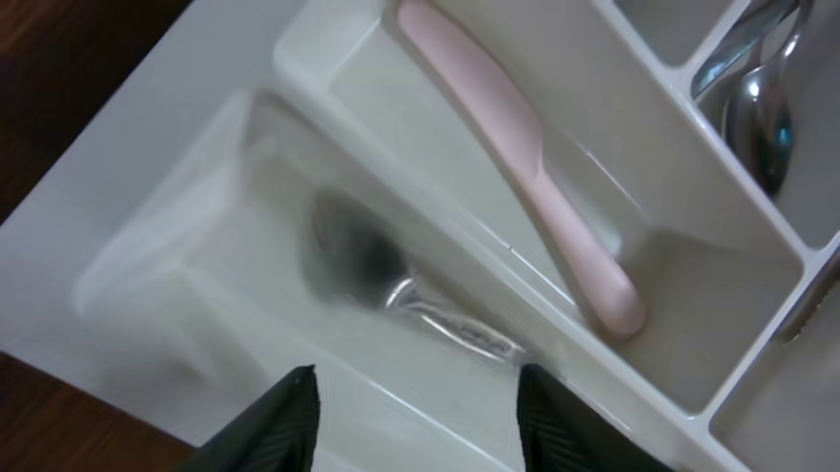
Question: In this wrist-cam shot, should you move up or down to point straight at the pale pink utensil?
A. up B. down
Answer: A

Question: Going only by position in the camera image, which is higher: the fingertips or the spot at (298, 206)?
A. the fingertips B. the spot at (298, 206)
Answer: B

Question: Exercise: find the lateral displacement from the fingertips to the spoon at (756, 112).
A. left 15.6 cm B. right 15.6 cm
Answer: B

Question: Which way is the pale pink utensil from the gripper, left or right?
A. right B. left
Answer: A

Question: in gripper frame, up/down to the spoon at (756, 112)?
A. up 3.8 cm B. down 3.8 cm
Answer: A

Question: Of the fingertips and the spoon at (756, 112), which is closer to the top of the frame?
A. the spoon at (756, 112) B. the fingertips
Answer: A

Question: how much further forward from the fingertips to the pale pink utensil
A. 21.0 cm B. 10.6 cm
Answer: B

